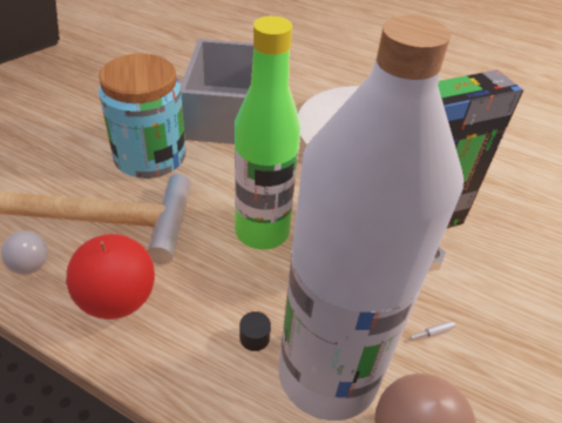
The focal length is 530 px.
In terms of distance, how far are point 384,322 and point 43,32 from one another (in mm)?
715

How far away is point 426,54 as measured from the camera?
0.233 m

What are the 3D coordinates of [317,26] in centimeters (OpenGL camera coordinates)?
(6.2, 31.8, -92.0)

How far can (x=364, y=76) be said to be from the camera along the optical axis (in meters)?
0.810

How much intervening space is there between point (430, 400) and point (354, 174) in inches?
7.72

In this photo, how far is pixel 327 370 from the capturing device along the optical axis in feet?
1.230

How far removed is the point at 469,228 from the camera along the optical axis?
59.5 centimetres

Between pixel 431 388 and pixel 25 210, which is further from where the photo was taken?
pixel 25 210

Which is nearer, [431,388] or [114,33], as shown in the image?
[431,388]

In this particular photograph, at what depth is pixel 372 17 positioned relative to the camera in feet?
3.136

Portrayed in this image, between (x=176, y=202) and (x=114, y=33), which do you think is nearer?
(x=176, y=202)

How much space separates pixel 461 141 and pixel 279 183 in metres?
0.171

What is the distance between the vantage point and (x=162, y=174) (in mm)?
617

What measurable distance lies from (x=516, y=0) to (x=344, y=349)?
93.4 cm

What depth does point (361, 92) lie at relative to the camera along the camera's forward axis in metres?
0.262

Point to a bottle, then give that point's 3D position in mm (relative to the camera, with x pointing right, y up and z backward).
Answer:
[368,225], at (44, -7, -269)

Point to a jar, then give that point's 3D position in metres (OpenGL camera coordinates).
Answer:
(143, 114), at (-0.145, 0.102, -0.553)

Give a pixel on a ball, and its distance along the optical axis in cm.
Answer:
(24,253), 48.4 cm

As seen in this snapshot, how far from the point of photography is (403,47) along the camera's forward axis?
0.233m

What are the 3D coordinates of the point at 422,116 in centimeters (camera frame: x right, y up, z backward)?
(6.6, 4.4, -25.2)
